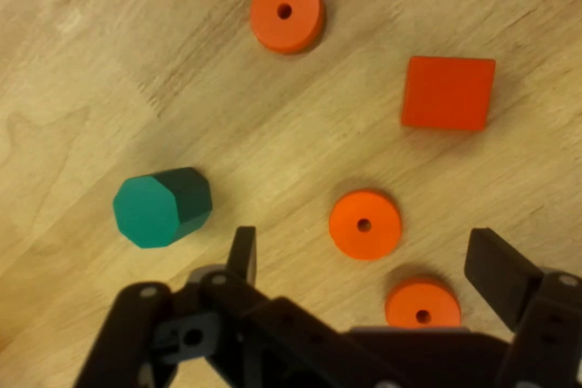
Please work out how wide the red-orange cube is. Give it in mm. 33mm
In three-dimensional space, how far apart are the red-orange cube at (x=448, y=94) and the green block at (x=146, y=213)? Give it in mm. 151mm
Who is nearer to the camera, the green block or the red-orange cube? The red-orange cube
